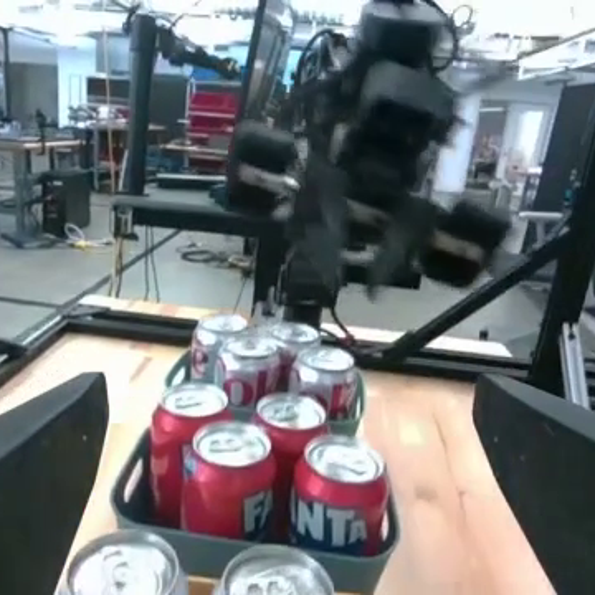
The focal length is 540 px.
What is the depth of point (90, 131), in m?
4.934
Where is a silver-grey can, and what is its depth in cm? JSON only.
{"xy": [271, 569], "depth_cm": 27.1}
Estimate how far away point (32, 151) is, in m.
4.583
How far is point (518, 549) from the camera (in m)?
0.467
